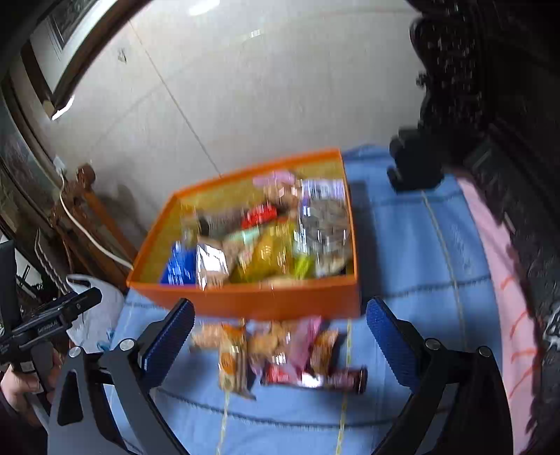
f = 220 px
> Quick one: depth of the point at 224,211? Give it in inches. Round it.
It's roughly 13 inches from the lens.
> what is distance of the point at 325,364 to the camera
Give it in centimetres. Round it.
20 centimetres from the camera.
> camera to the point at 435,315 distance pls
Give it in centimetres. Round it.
Looks like 20 centimetres.
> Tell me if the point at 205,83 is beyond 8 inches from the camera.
Yes.
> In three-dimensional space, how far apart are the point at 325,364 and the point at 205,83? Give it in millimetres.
roughly 478 millimetres
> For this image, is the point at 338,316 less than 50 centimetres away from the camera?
Yes.
